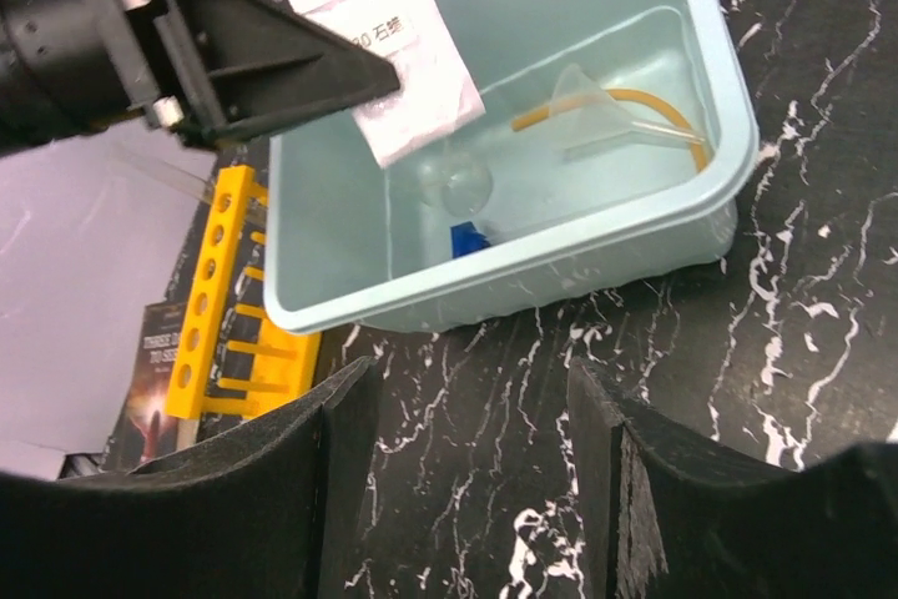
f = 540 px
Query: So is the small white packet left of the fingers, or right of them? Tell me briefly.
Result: Going by the photo, left.
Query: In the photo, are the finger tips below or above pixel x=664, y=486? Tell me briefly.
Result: The finger tips appear above pixel x=664, y=486 in the photo.
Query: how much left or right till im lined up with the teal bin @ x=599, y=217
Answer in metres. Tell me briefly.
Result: Estimate: 0.053 metres to the right.
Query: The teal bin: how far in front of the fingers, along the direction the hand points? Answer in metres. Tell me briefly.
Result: 0.098 metres ahead.
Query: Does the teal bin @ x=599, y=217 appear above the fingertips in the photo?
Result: Yes.
